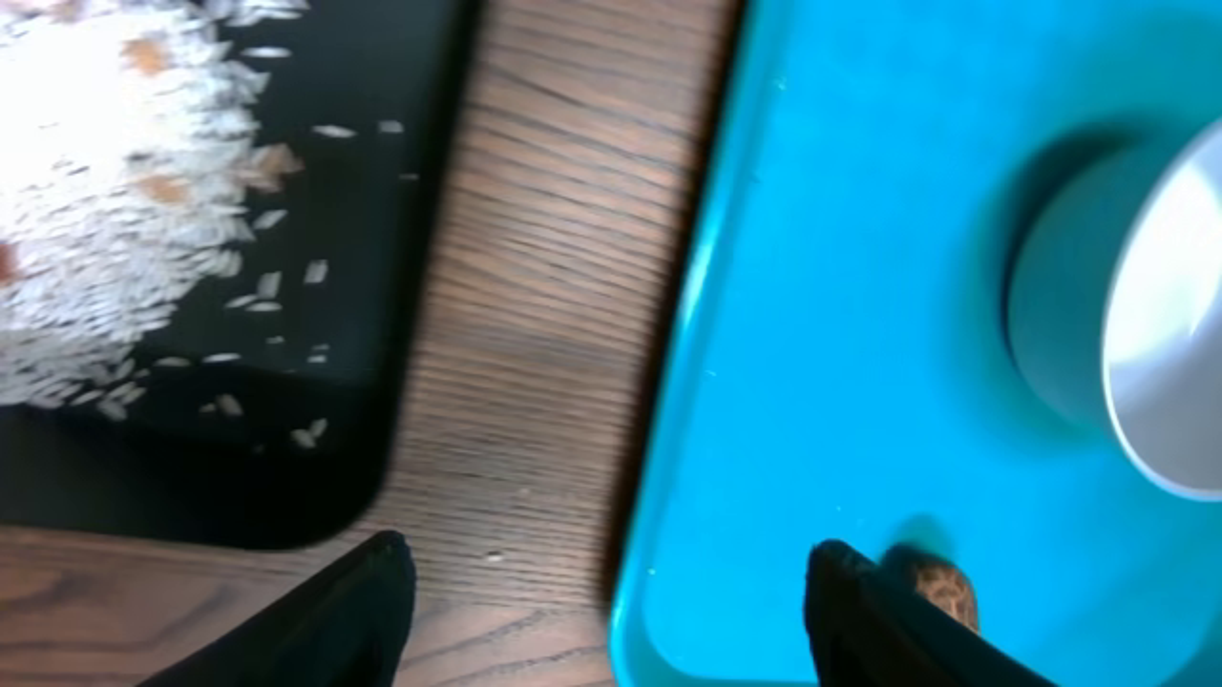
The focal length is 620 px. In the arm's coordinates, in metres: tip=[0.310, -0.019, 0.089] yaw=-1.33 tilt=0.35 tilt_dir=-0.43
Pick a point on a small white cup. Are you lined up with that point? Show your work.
Small white cup: at (1100, 327)
Where the gripper would land: (539, 398)
Error right in the picture ≈ 0.152 m
Error up in the picture ≈ 0.027 m
Picture right, in the arm's axes = (cos(yaw), sin(yaw)) = (cos(-1.33), sin(-1.33)) = (0.238, -0.971)
Picture up, in the arm's axes = (-sin(yaw), cos(yaw)) = (0.971, 0.238)
Move = error right × picture right + error up × picture up = 0.152 × (0.238, -0.971) + 0.027 × (0.971, 0.238) = (0.062, -0.141) m
New position = tip + move = (0.310, -0.019) + (0.062, -0.141) = (0.372, -0.160) m
Length of the move = √(0.062² + (-0.141)²) = 0.154 m
Lined up (within 0.02 m)? 0.154 ≥ 0.02, so no
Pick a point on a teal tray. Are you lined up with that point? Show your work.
Teal tray: at (854, 428)
Where the gripper would land: (539, 398)
Error right in the picture ≈ 0.108 m
Error up in the picture ≈ -0.015 m
Picture right, in the arm's axes = (cos(yaw), sin(yaw)) = (cos(-1.33), sin(-1.33)) = (0.238, -0.971)
Picture up, in the arm's axes = (-sin(yaw), cos(yaw)) = (0.971, 0.238)
Move = error right × picture right + error up × picture up = 0.108 × (0.238, -0.971) + (-0.015) × (0.971, 0.238) = (0.011, -0.108) m
New position = tip + move = (0.310, -0.019) + (0.011, -0.108) = (0.321, -0.127) m
Length of the move = √(0.011² + (-0.108)²) = 0.109 m
Lined up (within 0.02 m)? 0.109 ≥ 0.02, so no
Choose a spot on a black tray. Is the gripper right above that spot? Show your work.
Black tray: at (180, 476)
Where the gripper would land: (539, 398)
Error right in the picture ≈ -0.097 m
Error up in the picture ≈ -0.015 m
Picture right, in the arm's axes = (cos(yaw), sin(yaw)) = (cos(-1.33), sin(-1.33)) = (0.238, -0.971)
Picture up, in the arm's axes = (-sin(yaw), cos(yaw)) = (0.971, 0.238)
Move = error right × picture right + error up × picture up = -0.097 × (0.238, -0.971) + (-0.015) × (0.971, 0.238) = (-0.038, 0.091) m
New position = tip + move = (0.310, -0.019) + (-0.038, 0.091) = (0.272, 0.072) m
Length of the move = √((-0.038)² + 0.091²) = 0.099 m
Lined up (within 0.02 m)? 0.099 ≥ 0.02, so no
